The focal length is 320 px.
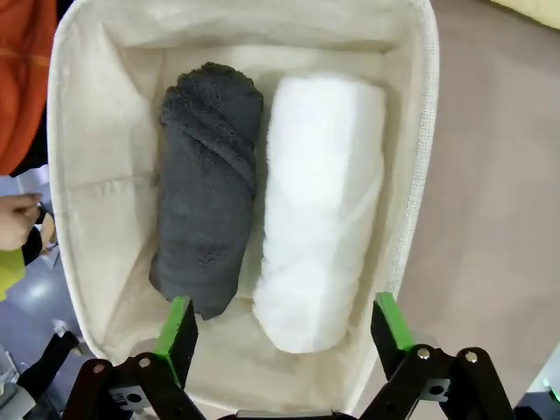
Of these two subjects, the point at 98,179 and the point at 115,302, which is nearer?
the point at 98,179

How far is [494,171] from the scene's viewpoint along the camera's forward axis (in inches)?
9.58

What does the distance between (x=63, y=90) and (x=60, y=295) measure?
1.766m

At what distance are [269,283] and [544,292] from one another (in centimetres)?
31.7

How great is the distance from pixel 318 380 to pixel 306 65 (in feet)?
0.851

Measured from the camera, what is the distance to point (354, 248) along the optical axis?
0.672 ft

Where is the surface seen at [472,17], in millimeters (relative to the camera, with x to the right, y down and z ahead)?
(173, -176, 205)

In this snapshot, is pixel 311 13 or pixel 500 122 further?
pixel 500 122

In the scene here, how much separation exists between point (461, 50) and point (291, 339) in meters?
0.282

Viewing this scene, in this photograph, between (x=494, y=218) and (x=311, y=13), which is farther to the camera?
(x=494, y=218)

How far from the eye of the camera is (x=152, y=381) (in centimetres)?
8.6

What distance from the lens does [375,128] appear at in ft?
0.608

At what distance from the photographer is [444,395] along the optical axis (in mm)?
91

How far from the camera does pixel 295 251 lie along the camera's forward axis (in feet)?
0.685

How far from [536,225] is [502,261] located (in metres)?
0.053

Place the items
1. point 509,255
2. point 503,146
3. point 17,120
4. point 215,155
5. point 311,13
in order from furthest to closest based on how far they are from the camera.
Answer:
point 17,120 → point 509,255 → point 503,146 → point 215,155 → point 311,13

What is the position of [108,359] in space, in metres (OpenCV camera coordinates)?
(-0.143, 0.121, 0.221)

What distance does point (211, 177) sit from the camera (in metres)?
0.214

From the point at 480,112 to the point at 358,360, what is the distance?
22.8 centimetres

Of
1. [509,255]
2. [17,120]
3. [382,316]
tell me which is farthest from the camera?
[17,120]

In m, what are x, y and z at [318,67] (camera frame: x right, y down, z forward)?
(0.033, -0.122, 0.243)

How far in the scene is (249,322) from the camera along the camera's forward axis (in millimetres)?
295

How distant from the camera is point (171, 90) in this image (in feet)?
0.692
